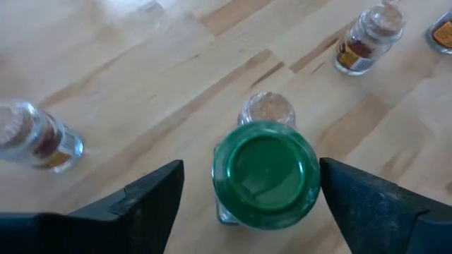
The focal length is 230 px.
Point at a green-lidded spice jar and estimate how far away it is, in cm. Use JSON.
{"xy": [265, 174], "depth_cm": 9.3}
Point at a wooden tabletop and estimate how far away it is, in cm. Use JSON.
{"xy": [141, 92], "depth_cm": 22.2}
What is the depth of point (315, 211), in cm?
19.1
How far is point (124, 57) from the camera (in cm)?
23.4
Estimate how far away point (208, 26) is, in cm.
25.2
